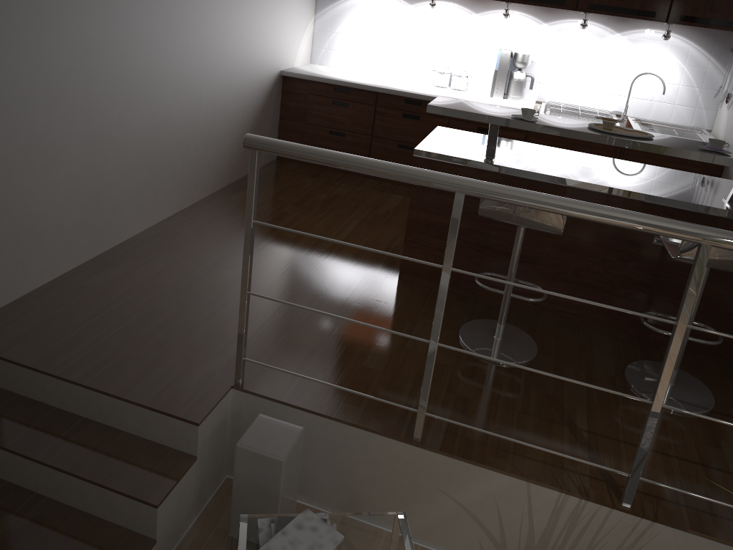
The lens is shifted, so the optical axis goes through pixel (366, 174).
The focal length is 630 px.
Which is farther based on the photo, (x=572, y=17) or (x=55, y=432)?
(x=572, y=17)

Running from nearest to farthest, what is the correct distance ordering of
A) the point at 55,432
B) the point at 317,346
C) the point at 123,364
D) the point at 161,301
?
the point at 55,432
the point at 123,364
the point at 317,346
the point at 161,301

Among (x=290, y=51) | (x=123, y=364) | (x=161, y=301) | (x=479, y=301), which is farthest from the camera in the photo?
(x=290, y=51)

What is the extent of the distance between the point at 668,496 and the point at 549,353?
88 cm

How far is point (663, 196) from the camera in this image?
10.1 feet

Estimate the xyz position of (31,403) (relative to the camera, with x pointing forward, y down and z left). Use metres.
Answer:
(2.52, 0.92, 1.35)

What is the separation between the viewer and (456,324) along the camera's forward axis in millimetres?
3231

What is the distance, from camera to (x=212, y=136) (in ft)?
14.5

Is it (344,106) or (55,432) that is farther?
(344,106)

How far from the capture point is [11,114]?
271 centimetres

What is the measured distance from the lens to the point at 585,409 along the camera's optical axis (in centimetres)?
268

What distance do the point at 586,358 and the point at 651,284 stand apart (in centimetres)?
53

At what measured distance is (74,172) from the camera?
10.4 feet

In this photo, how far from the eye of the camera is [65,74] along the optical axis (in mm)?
2967

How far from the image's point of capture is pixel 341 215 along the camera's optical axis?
4491 mm

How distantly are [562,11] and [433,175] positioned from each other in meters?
3.64

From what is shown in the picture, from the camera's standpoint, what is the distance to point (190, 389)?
8.17ft

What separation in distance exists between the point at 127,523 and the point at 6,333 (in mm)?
1022

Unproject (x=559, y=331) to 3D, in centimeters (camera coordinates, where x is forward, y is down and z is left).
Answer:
(329, 82, -101)

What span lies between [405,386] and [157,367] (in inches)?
41.0

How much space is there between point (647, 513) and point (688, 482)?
0.94ft

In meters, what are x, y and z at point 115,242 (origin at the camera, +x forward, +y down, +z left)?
(3.60, 0.39, 1.44)

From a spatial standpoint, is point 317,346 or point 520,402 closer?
point 520,402
